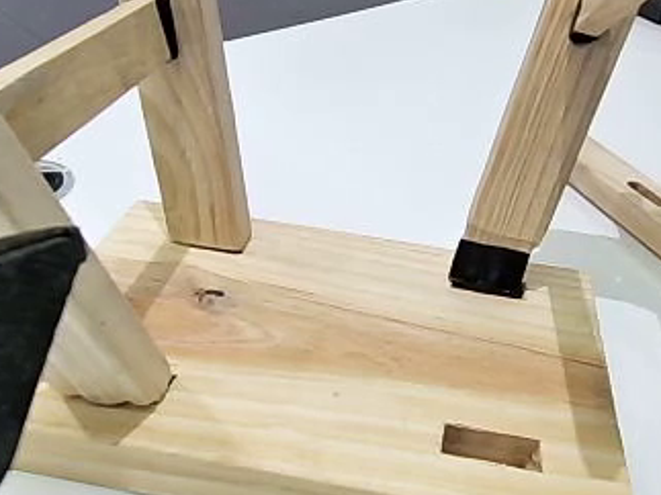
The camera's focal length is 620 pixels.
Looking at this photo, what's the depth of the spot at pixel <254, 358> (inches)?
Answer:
9.8 inches
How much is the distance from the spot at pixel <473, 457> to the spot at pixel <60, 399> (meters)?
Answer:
0.147 meters
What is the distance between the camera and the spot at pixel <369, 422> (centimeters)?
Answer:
22.4 centimeters
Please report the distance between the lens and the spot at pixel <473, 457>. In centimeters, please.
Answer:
22.2 centimeters
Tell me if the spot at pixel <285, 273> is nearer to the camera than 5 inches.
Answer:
No
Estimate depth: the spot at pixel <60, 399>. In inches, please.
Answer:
9.3 inches
